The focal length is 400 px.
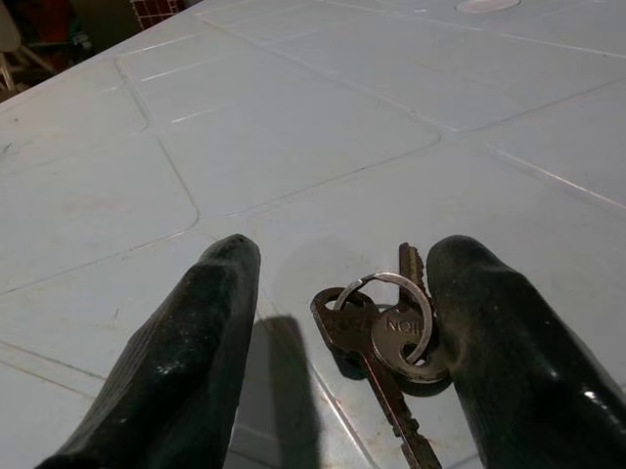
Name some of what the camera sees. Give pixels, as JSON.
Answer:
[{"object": "ring", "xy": [424, 302]}]

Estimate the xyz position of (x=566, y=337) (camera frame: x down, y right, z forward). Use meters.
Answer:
(0.017, 0.040, 0.061)

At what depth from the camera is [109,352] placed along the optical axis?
11.3 cm

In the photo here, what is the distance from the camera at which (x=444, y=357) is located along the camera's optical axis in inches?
3.75

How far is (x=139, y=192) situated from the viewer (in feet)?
0.59

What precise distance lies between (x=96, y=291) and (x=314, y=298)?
0.08 meters

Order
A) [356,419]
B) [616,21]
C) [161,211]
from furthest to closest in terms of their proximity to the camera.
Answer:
[616,21]
[161,211]
[356,419]

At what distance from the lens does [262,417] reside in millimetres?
94

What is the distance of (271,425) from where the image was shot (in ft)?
0.30

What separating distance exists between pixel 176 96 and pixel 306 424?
0.24m

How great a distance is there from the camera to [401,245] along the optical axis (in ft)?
0.40

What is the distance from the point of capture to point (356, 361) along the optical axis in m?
0.10

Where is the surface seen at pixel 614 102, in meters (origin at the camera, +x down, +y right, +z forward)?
(-0.054, 0.129, 0.167)

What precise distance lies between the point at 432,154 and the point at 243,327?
0.369ft

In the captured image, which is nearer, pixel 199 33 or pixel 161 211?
pixel 161 211

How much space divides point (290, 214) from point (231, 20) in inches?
14.30

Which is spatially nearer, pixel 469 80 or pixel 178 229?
pixel 178 229

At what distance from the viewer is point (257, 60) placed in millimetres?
297
